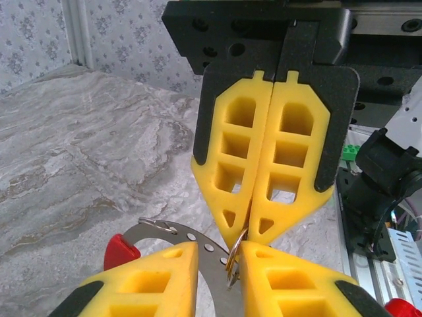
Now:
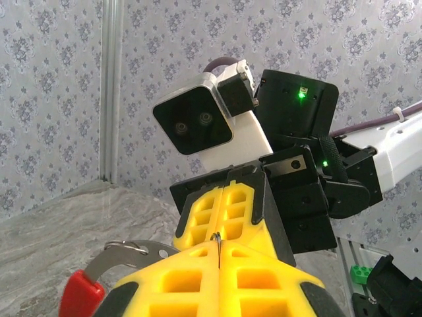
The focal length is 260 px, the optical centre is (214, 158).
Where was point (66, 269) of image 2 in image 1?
[50, 149]
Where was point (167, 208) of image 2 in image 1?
[152, 92]
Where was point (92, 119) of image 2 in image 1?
out of view
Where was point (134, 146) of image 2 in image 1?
[107, 22]
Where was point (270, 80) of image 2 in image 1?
moved
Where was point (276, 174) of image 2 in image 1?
moved
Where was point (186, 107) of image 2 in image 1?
moved
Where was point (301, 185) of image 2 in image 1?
moved
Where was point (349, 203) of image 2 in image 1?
moved
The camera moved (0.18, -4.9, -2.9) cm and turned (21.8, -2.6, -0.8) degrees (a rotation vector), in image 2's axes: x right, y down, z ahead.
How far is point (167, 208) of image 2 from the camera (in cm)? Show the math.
Match in image 1: (152, 92)
Lens distortion: small
Corrected for the turn = (152, 92) rotated by (-21.8, 2.6, 0.8) degrees = (166, 192)
Disparity in y = 192 - 208 = -16 px
Pixels from centre = 192 - 158 = 34 px
Depth = (focal length * move down - pixels from centre * move ahead) / disparity = (260 * (-4.9) - 34 * (-2.9)) / (-16) = (-1274 - (-98.6)) / (-16) = -1175.4 / (-16) = 73.5 cm
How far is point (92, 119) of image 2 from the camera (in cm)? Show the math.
Match in image 1: out of view, so can't triangulate
Depth ~ 78.0 cm
